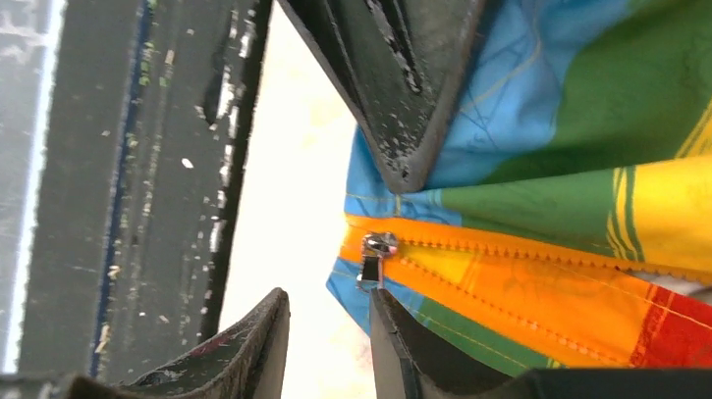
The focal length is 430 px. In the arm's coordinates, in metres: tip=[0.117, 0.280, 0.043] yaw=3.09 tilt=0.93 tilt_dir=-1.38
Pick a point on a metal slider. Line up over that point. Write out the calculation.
Metal slider: pixel (377, 250)
Where the gripper would land: (346, 291)
Offset right in the image ≈ 0.014 m
Offset up in the image ≈ 0.017 m
Image right, in the arm's axes = (cos(yaw), sin(yaw)) = (cos(3.09), sin(3.09)) = (-0.999, 0.052)
Image up, in the arm's axes = (-sin(yaw), cos(yaw)) = (-0.052, -0.999)
Move = offset right · image right + offset up · image up = 0.014 · (-0.999, 0.052) + 0.017 · (-0.052, -0.999) = (-0.015, -0.016) m
Goal = tip + move = (0.117, 0.280) + (-0.015, -0.016) = (0.102, 0.264) m
Length of the move = √((-0.015)² + (-0.016)²) = 0.022 m
Lined up to begin with (within 0.02 m)? 0.022 ≥ 0.02, so no
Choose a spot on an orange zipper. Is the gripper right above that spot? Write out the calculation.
Orange zipper: pixel (534, 295)
Where the gripper would land: (346, 291)
Offset right in the image ≈ 0.068 m
Offset up in the image ≈ 0.002 m
Image right, in the arm's axes = (cos(yaw), sin(yaw)) = (cos(3.09), sin(3.09)) = (-0.999, 0.052)
Image up, in the arm's axes = (-sin(yaw), cos(yaw)) = (-0.052, -0.999)
Move = offset right · image right + offset up · image up = 0.068 · (-0.999, 0.052) + 0.002 · (-0.052, -0.999) = (-0.068, 0.002) m
Goal = tip + move = (0.117, 0.280) + (-0.068, 0.002) = (0.049, 0.282) m
Length of the move = √((-0.068)² + 0.002²) = 0.068 m
Lined up (within 0.02 m)? 0.068 ≥ 0.02, so no
